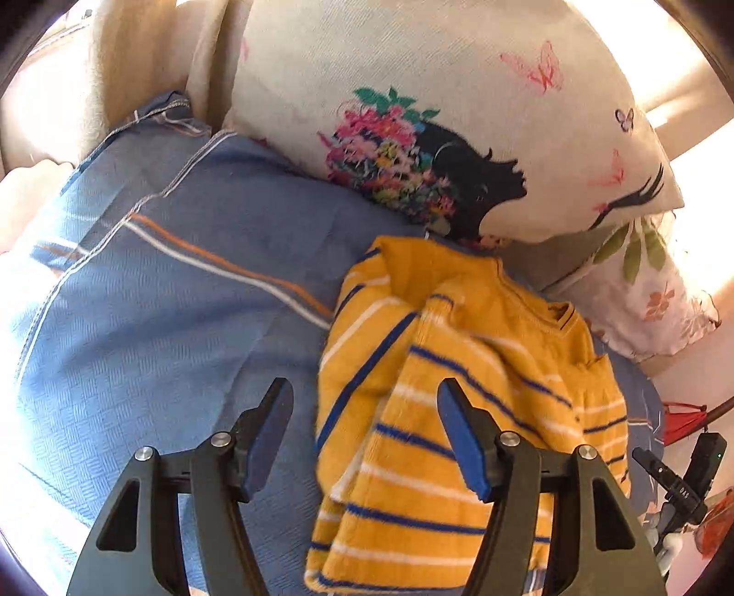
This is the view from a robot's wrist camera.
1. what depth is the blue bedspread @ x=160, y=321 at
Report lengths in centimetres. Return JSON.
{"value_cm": 12.9}
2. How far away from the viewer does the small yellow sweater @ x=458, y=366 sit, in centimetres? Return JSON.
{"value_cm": 14.6}
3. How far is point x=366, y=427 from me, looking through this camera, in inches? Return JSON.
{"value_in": 5.2}
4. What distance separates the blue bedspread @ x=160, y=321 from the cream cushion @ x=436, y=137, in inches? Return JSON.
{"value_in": 7.9}
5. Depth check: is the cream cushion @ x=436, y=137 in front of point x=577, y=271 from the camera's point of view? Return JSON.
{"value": true}
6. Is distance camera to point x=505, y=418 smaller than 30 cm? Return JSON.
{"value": true}
